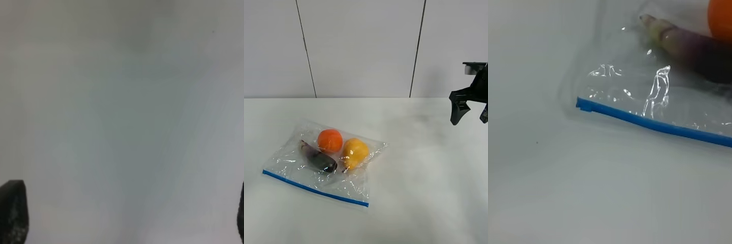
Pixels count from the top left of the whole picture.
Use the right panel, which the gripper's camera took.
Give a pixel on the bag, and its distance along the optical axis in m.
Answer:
[710, 89], 0.459 m

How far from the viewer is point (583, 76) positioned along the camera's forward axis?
18.29 inches

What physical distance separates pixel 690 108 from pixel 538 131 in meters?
0.15

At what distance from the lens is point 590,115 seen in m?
0.45

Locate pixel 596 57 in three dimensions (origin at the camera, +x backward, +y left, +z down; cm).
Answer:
(-47.8, 1.4, -6.8)

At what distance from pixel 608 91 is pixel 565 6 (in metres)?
0.12

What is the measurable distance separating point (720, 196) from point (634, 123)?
0.339 feet

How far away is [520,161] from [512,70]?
100 millimetres

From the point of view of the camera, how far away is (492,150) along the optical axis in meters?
0.42

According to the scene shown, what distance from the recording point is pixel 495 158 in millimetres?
416

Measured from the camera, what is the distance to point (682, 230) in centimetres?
39.7

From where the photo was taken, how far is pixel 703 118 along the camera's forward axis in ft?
1.48

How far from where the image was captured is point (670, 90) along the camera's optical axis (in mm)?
463

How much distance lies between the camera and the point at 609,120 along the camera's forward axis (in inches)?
17.47

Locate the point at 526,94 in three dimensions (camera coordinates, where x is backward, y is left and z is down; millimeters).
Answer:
(-448, 82, -26)
